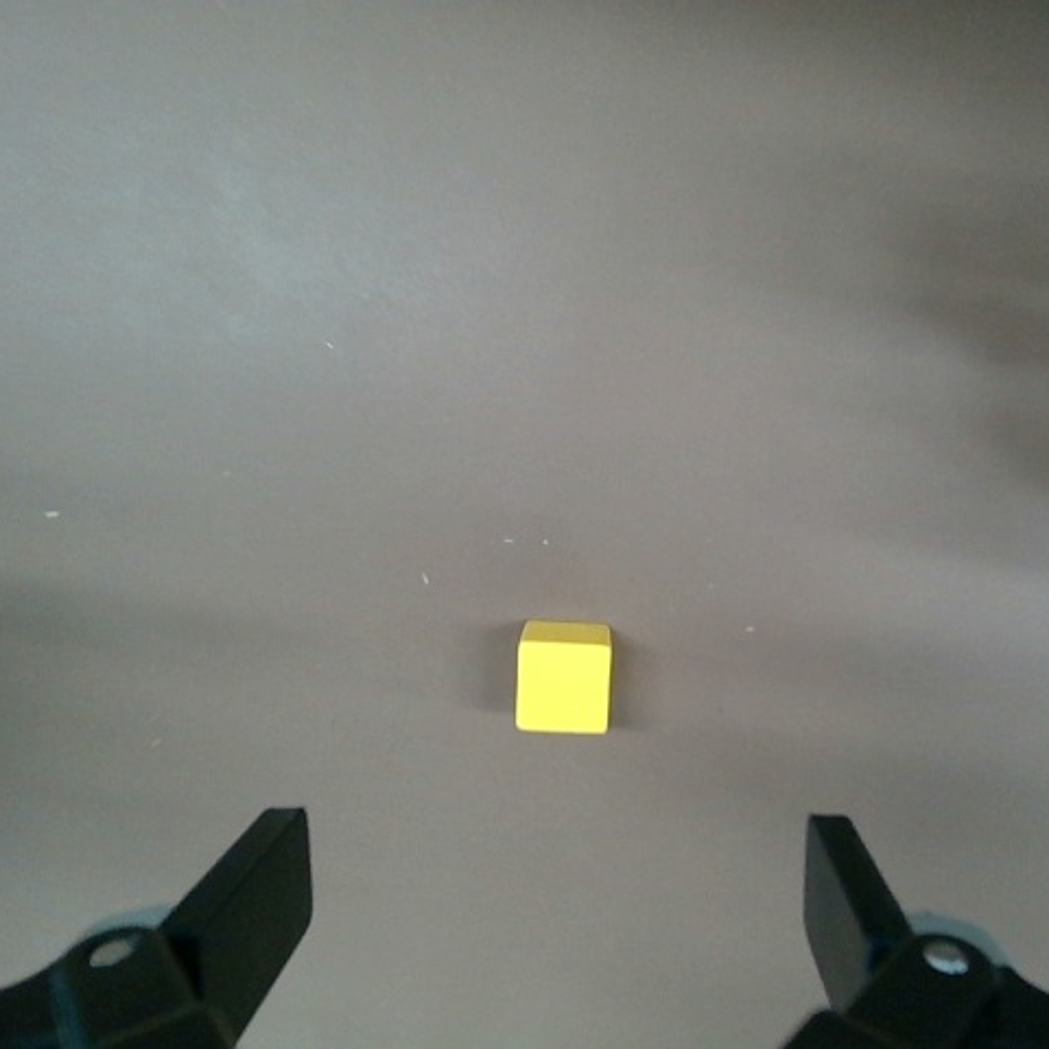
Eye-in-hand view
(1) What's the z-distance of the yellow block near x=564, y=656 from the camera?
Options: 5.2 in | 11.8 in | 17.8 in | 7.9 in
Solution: 17.8 in
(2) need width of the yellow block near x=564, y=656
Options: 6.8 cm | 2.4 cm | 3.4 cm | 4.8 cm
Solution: 4.8 cm
